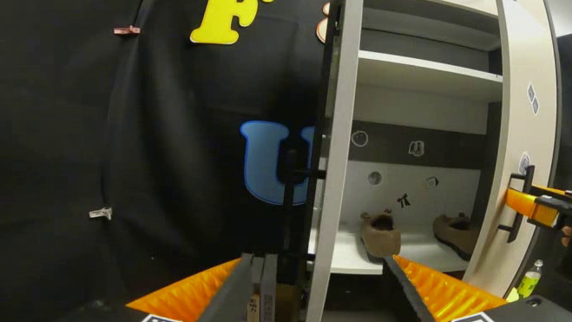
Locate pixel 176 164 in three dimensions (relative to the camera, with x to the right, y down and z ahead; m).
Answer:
(-0.380, 0.020, 0.911)

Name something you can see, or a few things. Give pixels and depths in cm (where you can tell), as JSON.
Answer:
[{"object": "shoe cabinet", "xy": [426, 75], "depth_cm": 50.2}, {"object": "green bottle", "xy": [529, 281]}]

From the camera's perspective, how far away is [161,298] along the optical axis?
99mm

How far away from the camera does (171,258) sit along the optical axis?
3.221ft

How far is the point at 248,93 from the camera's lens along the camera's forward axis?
91.0cm

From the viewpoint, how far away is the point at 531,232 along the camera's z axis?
40.2cm

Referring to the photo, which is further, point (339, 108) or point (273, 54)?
point (273, 54)

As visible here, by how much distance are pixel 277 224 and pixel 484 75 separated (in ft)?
2.789

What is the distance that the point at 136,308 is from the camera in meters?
0.086

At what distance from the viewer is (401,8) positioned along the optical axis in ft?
1.582

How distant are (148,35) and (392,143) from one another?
0.909 m

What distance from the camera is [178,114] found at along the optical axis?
0.883 meters

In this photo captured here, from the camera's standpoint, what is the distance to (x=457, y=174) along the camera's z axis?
2.294 ft

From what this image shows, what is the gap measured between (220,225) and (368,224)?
1.916ft

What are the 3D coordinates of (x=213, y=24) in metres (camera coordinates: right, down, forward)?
(-0.274, -0.537, 0.851)

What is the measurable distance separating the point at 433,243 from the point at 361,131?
389mm

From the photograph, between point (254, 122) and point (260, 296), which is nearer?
point (260, 296)

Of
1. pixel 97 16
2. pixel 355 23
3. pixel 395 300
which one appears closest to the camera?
pixel 395 300
